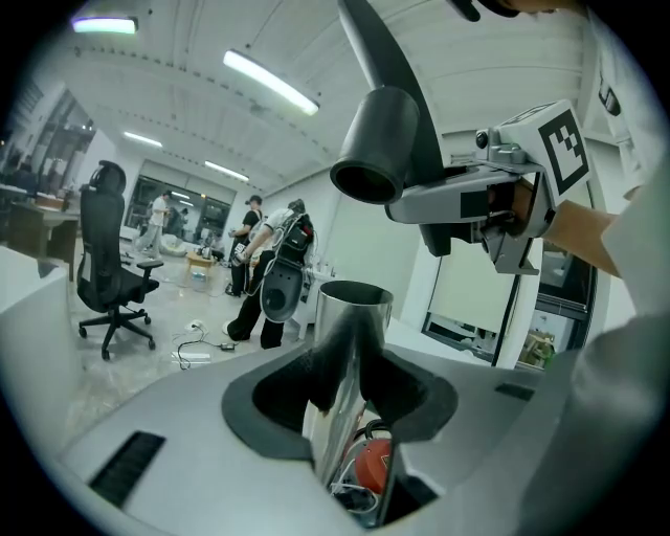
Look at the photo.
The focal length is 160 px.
The range from the camera to the spot at pixel (412, 312) is 1.41m.
The distance from the camera to the spot at pixel (453, 332) is 1.55m.
The range from the camera to the spot at pixel (453, 195) is 0.09m.
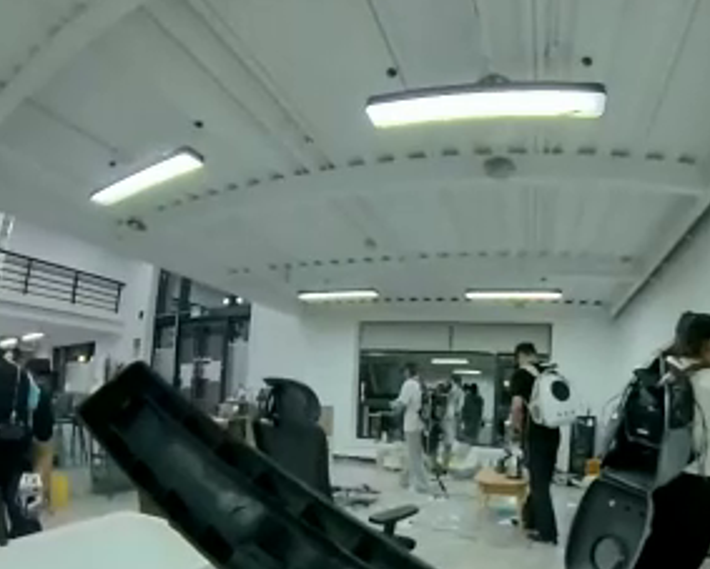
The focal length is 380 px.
The range from the camera to the spot at pixel (470, 139) is 2.65m.
The distance from the camera to the spot at pixel (671, 159) is 2.19m.
The range from the camera to the spot at pixel (540, 317) is 4.33m.
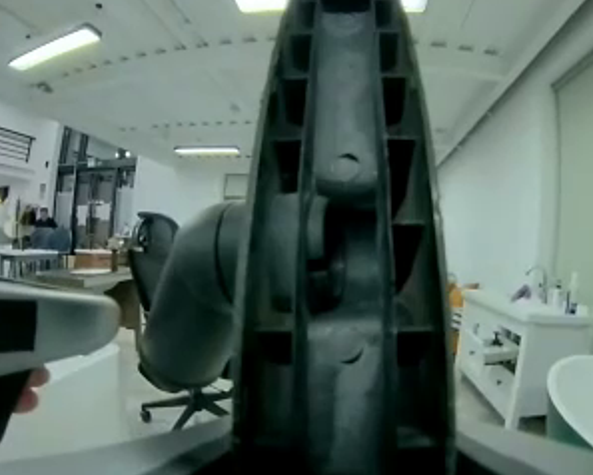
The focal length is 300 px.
The range from the camera to the spot at pixel (222, 78) is 3.33m.
The distance from the camera to the spot at pixel (182, 30) is 2.47m.
The range from the camera to the spot at pixel (484, 158) is 2.98m.
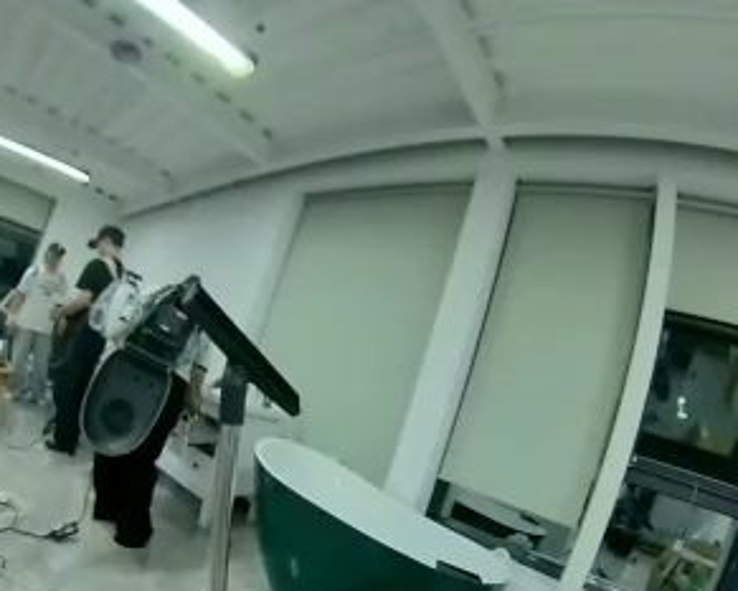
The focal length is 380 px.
The range from the camera to the spot at pixel (3, 513) is 1.13m.
The distance from the camera to the spot at pixel (424, 133) is 2.55m.
The range from the camera to the spot at pixel (158, 493) is 2.05m.
